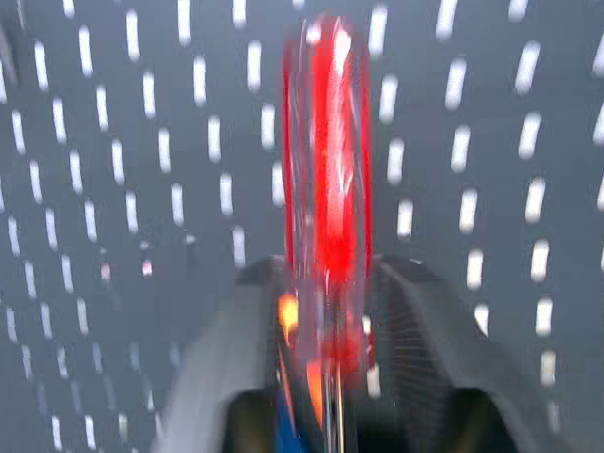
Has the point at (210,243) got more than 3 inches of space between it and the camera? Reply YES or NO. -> YES
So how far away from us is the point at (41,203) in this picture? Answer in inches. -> About 7.0 inches.
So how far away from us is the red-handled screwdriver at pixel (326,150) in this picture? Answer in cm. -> It's 10.3 centimeters away.
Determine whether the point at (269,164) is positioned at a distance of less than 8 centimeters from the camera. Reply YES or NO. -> NO
